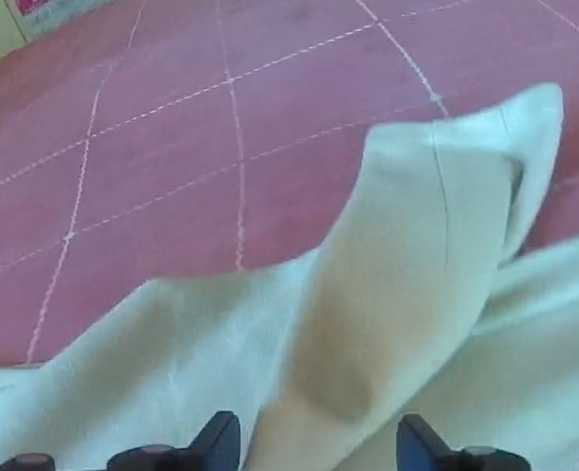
Tell me if pixel (264, 97) is nearer to the camera than 30 centimetres.
A: Yes B: No

B

Is pixel (21, 63) nearer the camera than pixel (180, 50) is?
A: Yes B: No

B

Can you tell if pixel (166, 203) is closer to the camera than pixel (562, 436)?
A: No B: Yes

A

